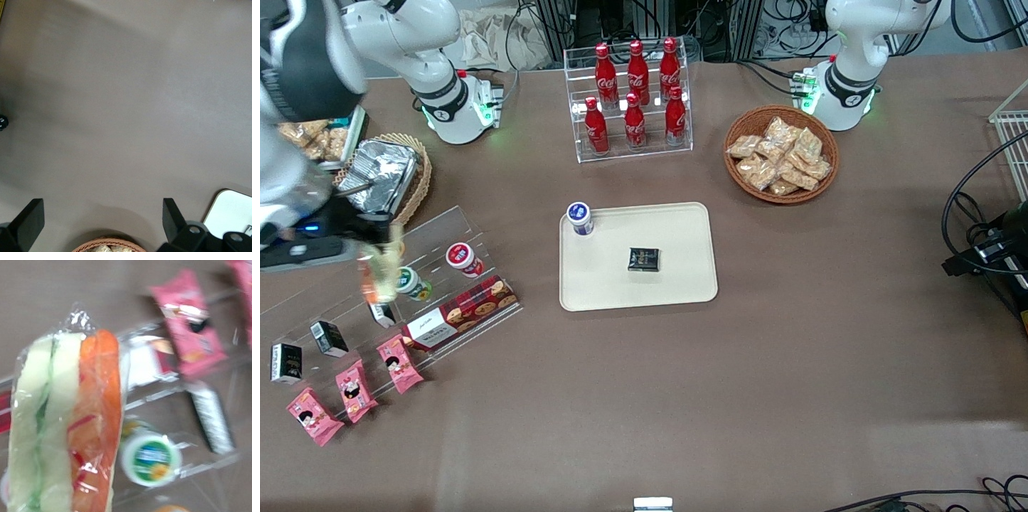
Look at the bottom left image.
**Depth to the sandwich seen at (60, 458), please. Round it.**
0.14 metres.

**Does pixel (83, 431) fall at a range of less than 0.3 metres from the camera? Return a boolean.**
True

